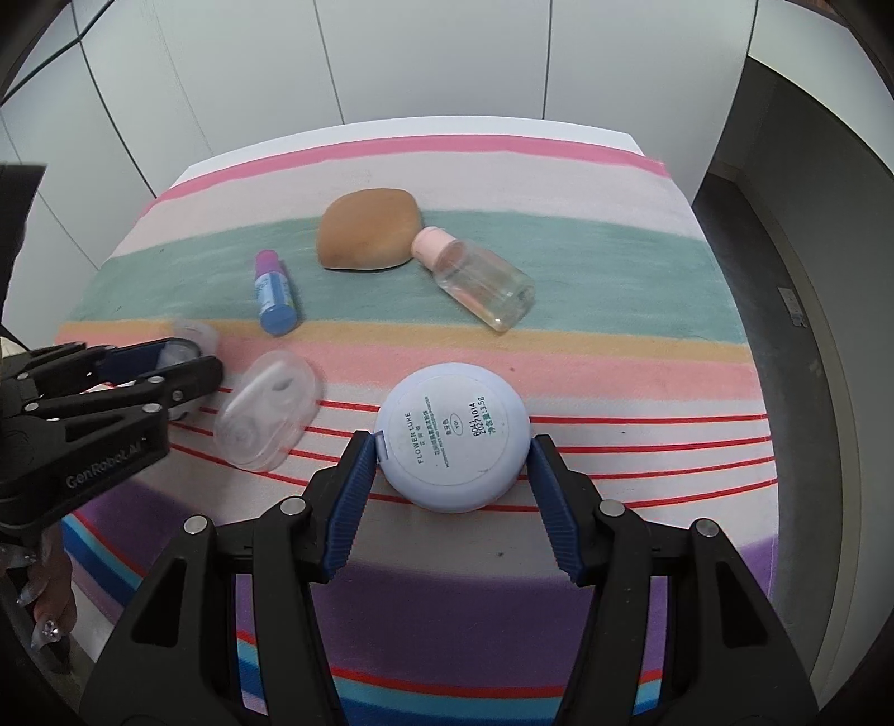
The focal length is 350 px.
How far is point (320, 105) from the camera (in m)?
0.62
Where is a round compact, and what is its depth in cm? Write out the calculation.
Location: (453, 436)
Endpoints: (386, 448), (530, 425)
Size in pixels = √((530 - 386)² + (448 - 425)²) = 146 px
True size ≈ 5.1 cm
Distance from the camera = focal length × true size / size in pixels = 350 × 5.1 / 146 = 12.2 cm
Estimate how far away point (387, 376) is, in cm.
14.7
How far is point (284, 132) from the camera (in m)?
0.68
